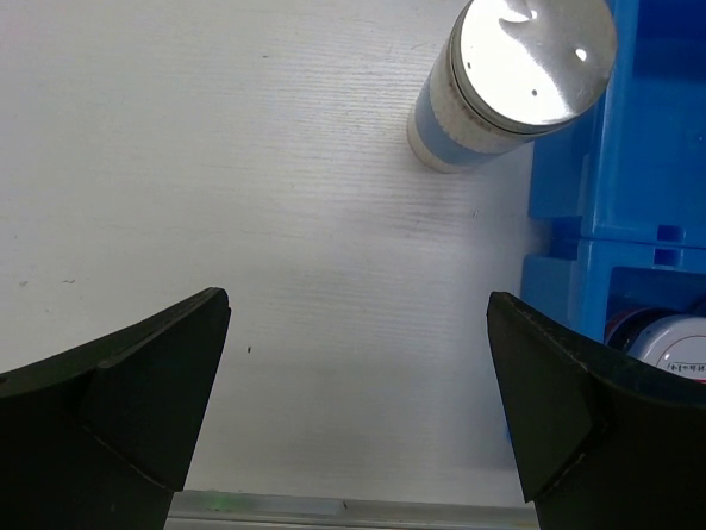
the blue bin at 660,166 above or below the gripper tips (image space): Above
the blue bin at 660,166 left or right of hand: Right
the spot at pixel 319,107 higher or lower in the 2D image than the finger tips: Higher
